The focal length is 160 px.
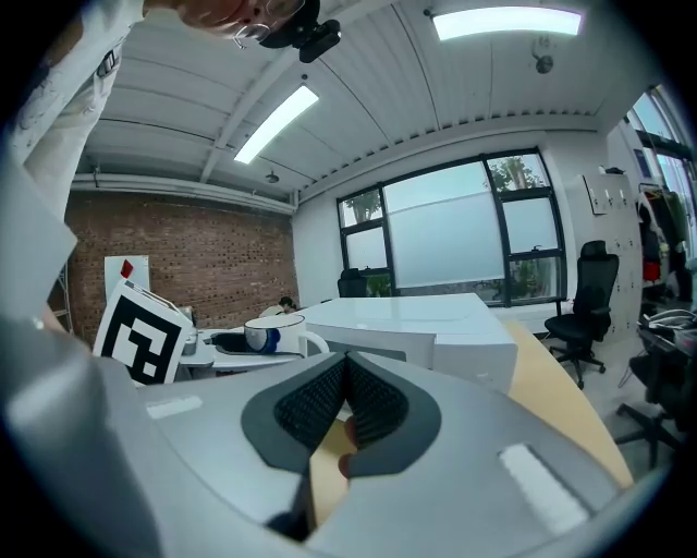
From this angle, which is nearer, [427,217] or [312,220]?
[427,217]

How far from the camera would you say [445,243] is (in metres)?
2.155

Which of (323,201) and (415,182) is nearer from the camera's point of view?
(415,182)

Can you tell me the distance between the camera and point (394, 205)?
98.85 inches

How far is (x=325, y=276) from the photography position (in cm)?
319.0

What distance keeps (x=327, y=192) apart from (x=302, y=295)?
7.311 feet

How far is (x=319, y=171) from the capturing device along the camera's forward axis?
100.91 inches

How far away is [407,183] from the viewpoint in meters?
2.348

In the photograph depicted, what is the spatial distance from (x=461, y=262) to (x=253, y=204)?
11.593 feet

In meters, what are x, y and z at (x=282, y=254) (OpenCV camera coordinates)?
(-1.402, -0.470, 3.297)

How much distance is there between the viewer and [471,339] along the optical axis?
0.159 m

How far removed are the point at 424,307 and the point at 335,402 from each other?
0.281 metres

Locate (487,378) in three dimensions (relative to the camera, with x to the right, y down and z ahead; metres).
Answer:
(0.162, 0.120, 0.140)

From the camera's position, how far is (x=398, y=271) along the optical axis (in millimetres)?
2588

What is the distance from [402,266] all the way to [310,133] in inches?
90.36

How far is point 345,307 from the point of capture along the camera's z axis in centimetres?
42.2

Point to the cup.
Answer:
[273,332]

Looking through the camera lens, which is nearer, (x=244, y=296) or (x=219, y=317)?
(x=219, y=317)
